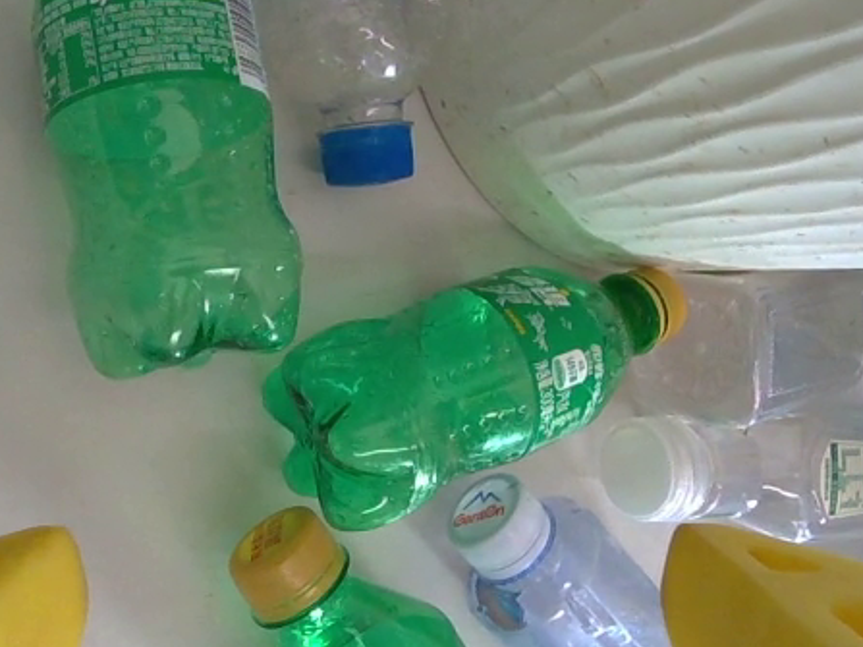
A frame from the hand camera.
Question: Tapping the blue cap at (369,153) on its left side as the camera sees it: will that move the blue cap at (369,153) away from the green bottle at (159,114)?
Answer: yes

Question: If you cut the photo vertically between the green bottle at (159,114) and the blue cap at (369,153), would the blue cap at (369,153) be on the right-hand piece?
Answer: yes

